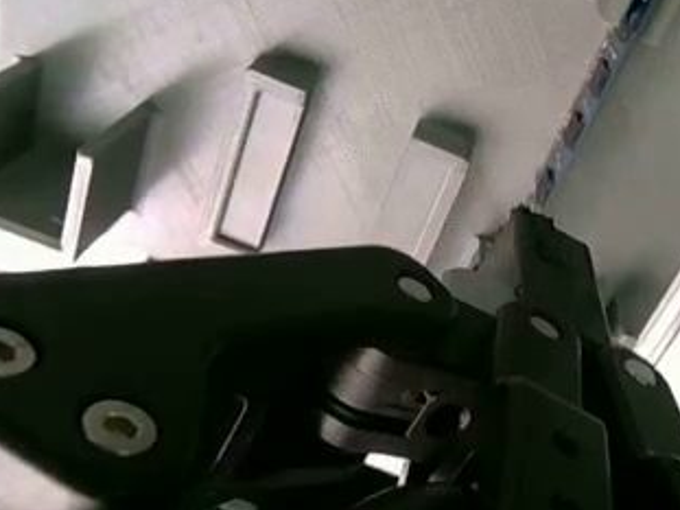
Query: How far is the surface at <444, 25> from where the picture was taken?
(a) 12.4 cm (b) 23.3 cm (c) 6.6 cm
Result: b
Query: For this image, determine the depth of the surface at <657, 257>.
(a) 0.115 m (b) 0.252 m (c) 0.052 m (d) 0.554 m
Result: b
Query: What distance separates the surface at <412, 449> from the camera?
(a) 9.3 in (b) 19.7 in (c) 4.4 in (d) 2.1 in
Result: c
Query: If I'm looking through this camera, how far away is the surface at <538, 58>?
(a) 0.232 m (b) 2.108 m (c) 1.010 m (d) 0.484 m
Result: a
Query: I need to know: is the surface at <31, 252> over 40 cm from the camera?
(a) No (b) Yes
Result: a
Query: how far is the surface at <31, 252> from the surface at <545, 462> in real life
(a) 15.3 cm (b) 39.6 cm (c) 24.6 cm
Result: c
